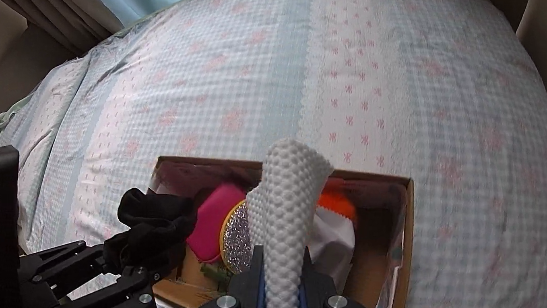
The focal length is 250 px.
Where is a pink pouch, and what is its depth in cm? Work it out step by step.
Pixel: (203, 240)
Edges: (198, 258), (230, 183)
Apparent span = sqrt((230 - 198)^2 + (258 - 183)^2) = 82 px
Real span: about 9.4 cm
Depth = focal length * real span / apparent span = 250 * 9.4 / 82 = 28.7 cm
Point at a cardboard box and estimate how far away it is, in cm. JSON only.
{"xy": [377, 282], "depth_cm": 25.6}
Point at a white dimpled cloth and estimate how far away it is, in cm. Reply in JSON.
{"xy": [281, 206], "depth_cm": 11.1}
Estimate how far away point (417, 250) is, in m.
0.262
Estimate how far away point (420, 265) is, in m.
0.255
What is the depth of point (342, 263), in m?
0.208
